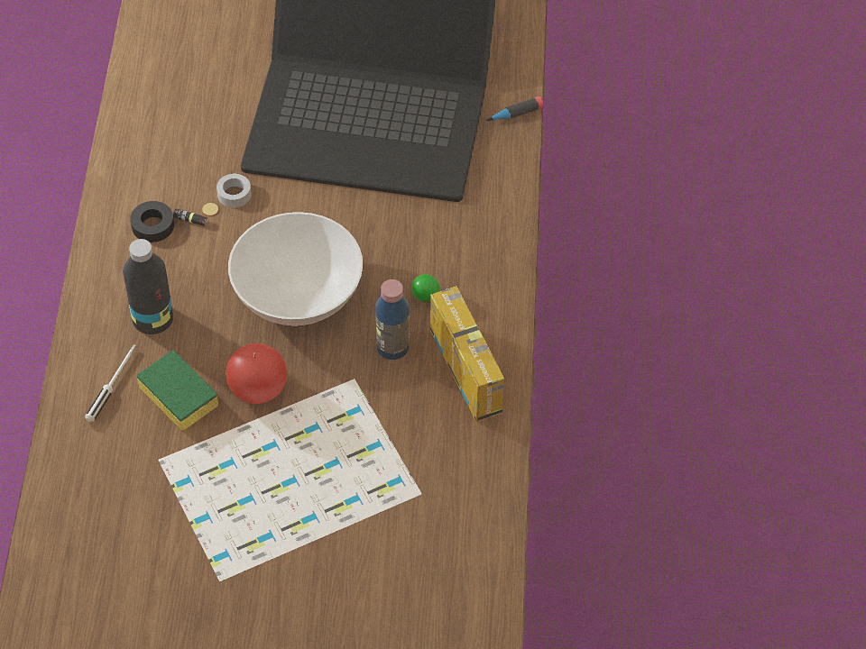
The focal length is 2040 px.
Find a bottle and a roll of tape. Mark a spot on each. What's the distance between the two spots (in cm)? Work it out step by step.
Bottle: at (147, 289), depth ≈ 282.1 cm
Roll of tape: at (234, 198), depth ≈ 302.7 cm
Gap in the image plane ≈ 17.1 cm
Depth gap = 302.7 - 282.1 = 20.6 cm
Distance = √(gap in the image plane² + depth gap²) = √(17.1² + 20.6²) = 26.8 cm
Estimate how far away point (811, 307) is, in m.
3.843
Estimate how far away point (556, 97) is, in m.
4.147
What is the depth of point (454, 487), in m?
2.762
